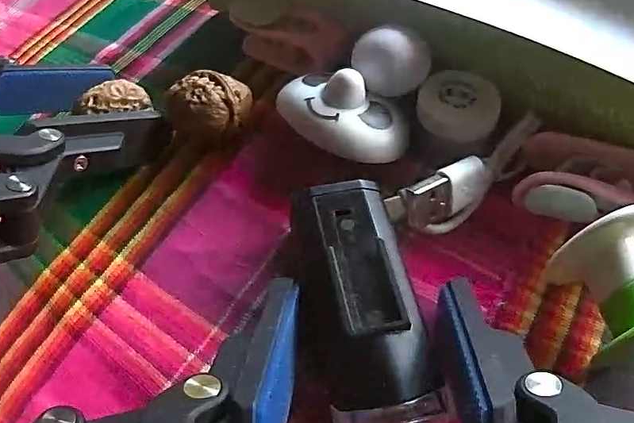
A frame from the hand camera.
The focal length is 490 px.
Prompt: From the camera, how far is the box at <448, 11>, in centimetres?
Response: The camera is 15.0cm from the box at <448, 11>.

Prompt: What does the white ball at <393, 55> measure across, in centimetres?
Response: Around 2.4cm, I'd say.

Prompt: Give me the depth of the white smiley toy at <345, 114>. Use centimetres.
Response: Approximately 14.3cm.

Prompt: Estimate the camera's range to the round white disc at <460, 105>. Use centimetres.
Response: Around 14.9cm.

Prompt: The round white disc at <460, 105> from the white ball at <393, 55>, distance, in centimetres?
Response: I'd say 2.6cm.

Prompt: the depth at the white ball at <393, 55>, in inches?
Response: 5.9in, roughly.

